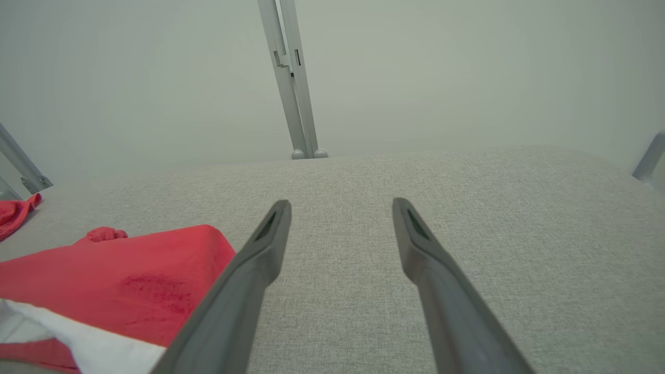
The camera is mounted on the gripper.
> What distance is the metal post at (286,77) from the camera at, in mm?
About 635 mm
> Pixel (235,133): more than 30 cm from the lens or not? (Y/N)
Y
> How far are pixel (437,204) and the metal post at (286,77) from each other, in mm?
About 505 mm
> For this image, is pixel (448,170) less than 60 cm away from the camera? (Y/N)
Y
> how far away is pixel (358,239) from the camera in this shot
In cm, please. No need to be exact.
About 26 cm
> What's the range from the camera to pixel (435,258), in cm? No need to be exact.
About 8 cm
